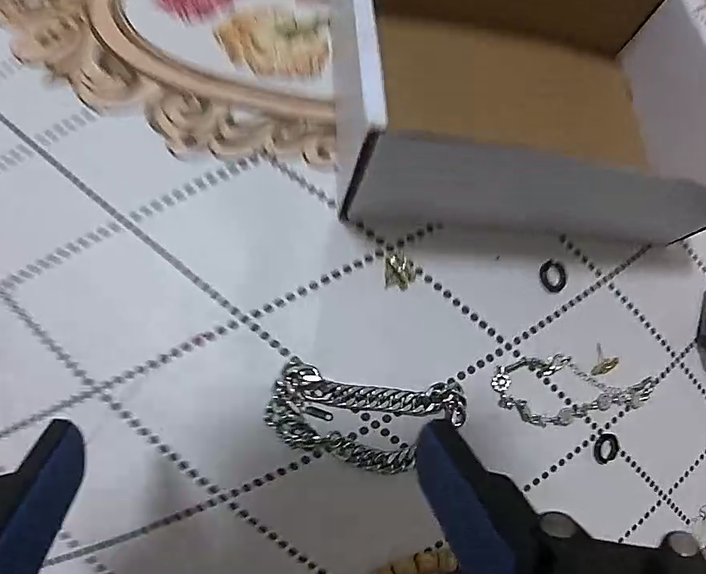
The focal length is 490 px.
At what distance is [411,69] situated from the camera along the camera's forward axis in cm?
21.4

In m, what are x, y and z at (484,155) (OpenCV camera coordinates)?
(0.040, -0.038, 0.139)

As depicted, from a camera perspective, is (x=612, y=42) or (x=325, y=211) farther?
(x=612, y=42)

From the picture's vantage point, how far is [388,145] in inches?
5.28

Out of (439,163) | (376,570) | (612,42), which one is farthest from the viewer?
(612,42)

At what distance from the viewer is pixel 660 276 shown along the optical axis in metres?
0.218

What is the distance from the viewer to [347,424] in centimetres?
17.9

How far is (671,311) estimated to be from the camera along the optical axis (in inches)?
8.50

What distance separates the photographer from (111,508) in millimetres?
157

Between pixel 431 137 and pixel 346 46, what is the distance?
0.199 ft

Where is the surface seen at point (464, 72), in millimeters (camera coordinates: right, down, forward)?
(58, -102, 219)

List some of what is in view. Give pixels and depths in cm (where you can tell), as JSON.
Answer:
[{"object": "thin silver bracelet", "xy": [564, 395]}, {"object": "diamond-patterned tablecloth", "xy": [101, 258], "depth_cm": 17.6}, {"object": "earring", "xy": [398, 266], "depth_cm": 19.4}, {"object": "open box", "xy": [508, 98], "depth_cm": 22.1}, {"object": "heavy steel curb-chain bracelet", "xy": [364, 415]}]

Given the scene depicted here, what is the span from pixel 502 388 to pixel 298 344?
0.085m

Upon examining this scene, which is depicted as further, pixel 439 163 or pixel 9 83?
pixel 9 83

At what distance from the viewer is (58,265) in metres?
0.172

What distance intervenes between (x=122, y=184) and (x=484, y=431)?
7.03 inches

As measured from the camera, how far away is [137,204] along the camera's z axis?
182 mm

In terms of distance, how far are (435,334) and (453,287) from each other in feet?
0.068
